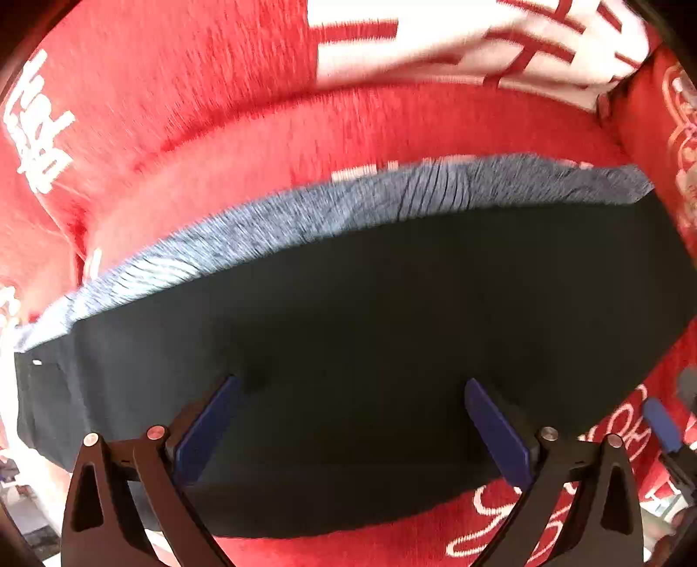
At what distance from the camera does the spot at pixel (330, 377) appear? 12.8 cm
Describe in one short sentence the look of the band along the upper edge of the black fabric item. The band is a mottled, heathered grey.
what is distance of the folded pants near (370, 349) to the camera 13.1 cm
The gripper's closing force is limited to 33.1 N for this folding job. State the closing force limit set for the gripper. 33.1 N
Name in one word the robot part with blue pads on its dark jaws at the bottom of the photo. Gripper
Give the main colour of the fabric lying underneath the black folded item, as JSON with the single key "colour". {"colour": "red"}
